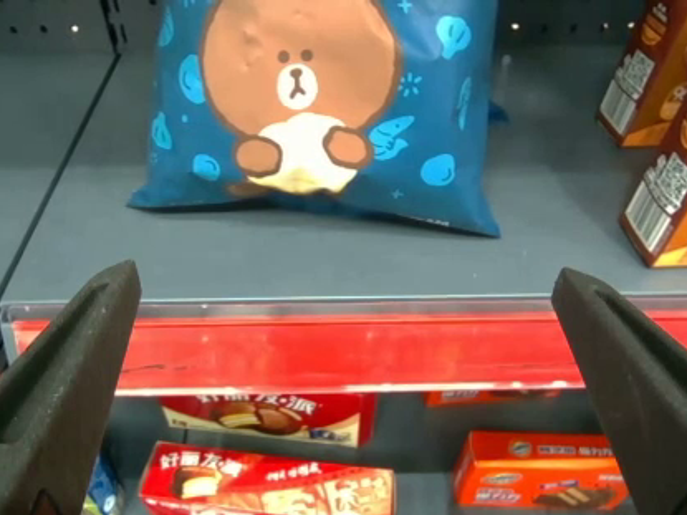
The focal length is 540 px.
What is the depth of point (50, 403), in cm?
8.1
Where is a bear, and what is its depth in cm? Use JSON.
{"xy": [302, 57], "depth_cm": 23.6}
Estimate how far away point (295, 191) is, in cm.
27.6
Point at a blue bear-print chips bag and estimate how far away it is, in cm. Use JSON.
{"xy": [323, 93], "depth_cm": 24.4}
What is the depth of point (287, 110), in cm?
24.9
